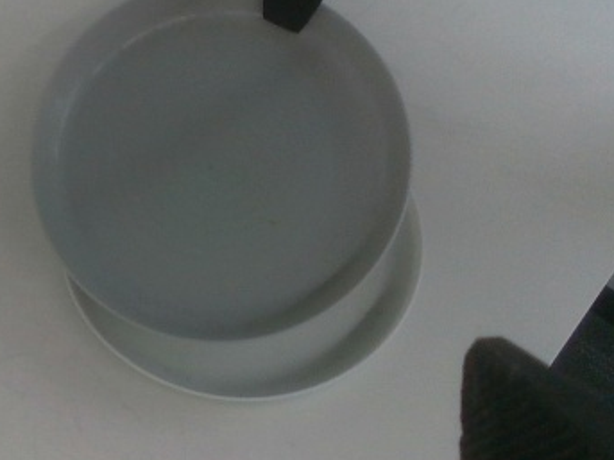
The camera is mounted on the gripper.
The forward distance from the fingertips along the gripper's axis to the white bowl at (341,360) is 0.232 m.
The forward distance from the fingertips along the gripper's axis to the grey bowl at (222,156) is 0.299 m.
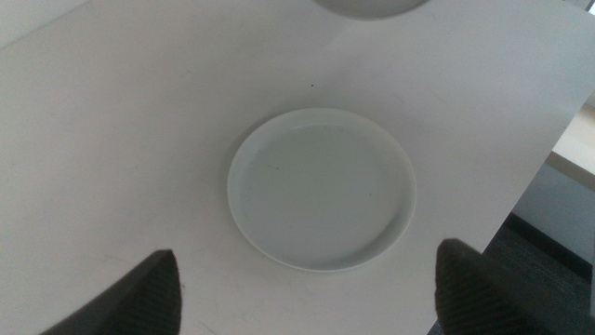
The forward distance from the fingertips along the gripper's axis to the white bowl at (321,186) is 0.306 m.
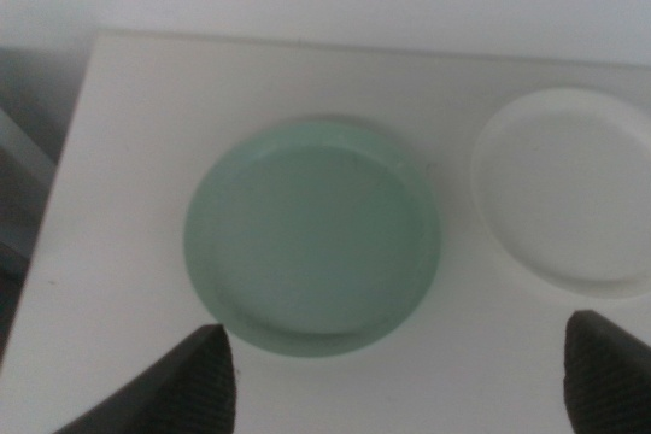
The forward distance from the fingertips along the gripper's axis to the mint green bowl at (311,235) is 0.291 m.
